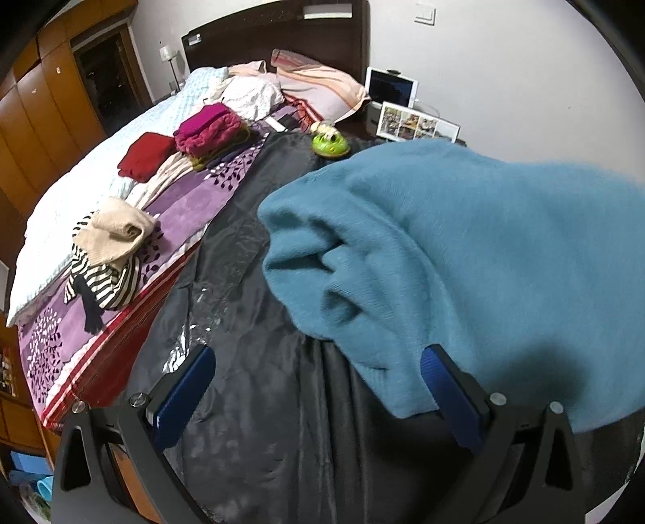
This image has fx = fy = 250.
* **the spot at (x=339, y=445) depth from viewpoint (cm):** 21.8
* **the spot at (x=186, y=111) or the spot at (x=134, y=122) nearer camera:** spot at (x=186, y=111)
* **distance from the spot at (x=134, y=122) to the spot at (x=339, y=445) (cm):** 212.1
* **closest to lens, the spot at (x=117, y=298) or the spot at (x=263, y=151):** spot at (x=263, y=151)
